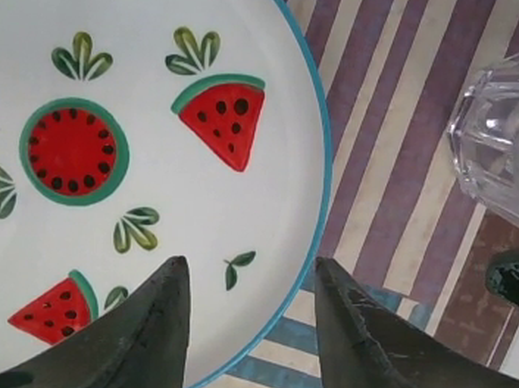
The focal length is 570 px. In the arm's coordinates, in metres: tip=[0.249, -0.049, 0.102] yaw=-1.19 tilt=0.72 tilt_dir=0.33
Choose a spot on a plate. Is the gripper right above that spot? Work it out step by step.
Plate: pixel (53, 91)
Where the gripper would land: (243, 218)
Gap right in the image: about -0.072 m
Gap up in the image: about 0.051 m
Image right, in the arm's axes = (cos(yaw), sin(yaw)) = (cos(-1.19), sin(-1.19)) = (0.372, -0.928)
Image up, in the arm's axes = (-sin(yaw), cos(yaw)) = (0.928, 0.372)
Move = gap right * image right + gap up * image up = -0.072 * (0.372, -0.928) + 0.051 * (0.928, 0.372) = (0.021, 0.086) m
New position = tip + move = (0.249, -0.049) + (0.021, 0.086) = (0.270, 0.037) m
Length of the move = sqrt(0.021^2 + 0.086^2) = 0.089 m
Lined up (within 0.02 m)? 0.089 >= 0.02, so no
